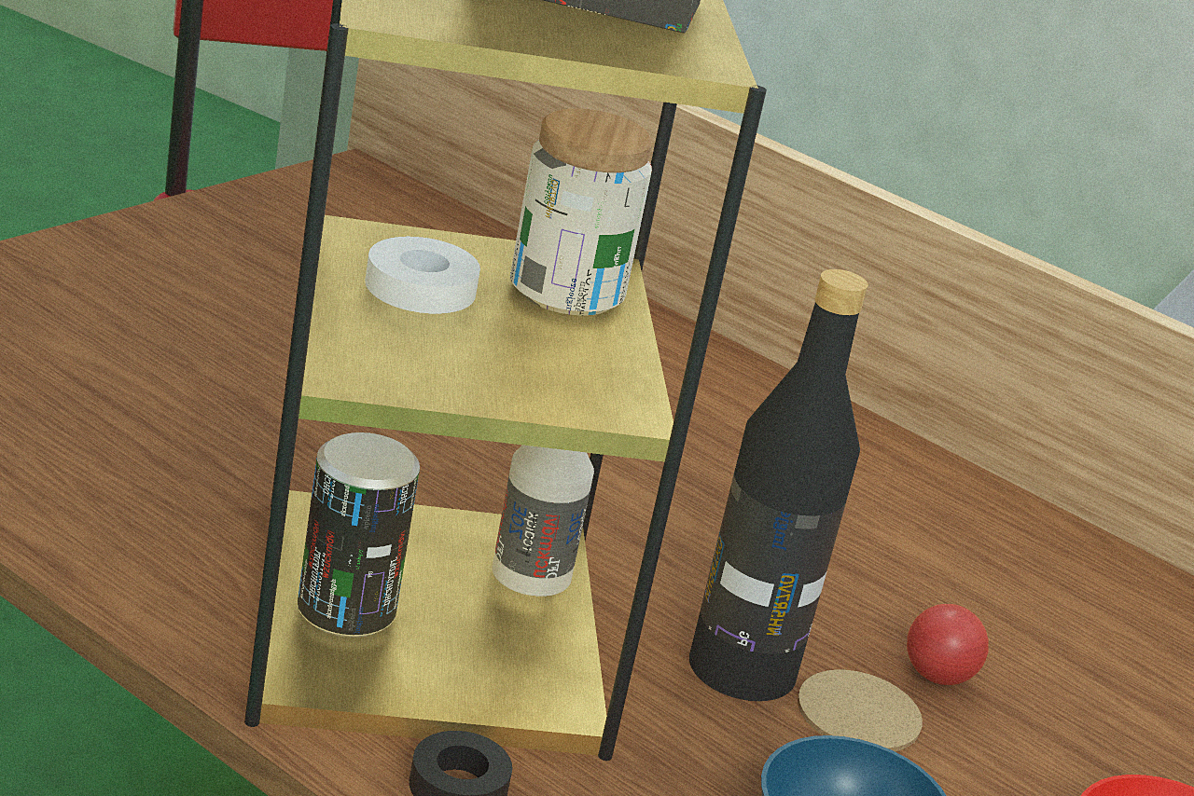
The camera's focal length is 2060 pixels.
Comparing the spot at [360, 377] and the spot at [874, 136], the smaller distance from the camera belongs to the spot at [360, 377].
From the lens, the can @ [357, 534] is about 1.3 meters away.
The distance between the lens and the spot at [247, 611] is 1.4 meters.
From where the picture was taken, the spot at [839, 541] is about 1.6 meters away.
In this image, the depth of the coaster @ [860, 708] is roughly 1.4 meters.
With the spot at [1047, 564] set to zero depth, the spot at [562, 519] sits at -0.2 meters.
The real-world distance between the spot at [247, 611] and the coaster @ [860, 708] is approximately 0.4 meters.
